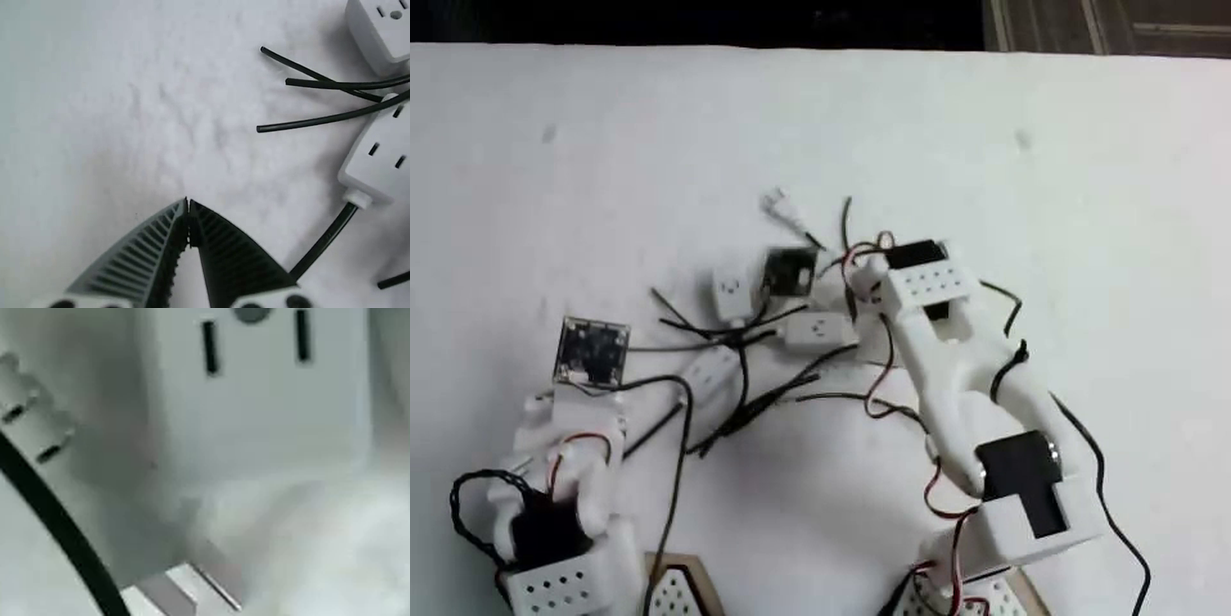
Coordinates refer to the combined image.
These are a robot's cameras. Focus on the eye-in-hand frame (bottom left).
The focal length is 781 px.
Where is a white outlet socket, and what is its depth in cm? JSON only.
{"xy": [257, 321], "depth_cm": 10.2}
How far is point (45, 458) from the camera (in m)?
0.121
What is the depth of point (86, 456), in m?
0.127
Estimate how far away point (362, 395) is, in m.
0.106
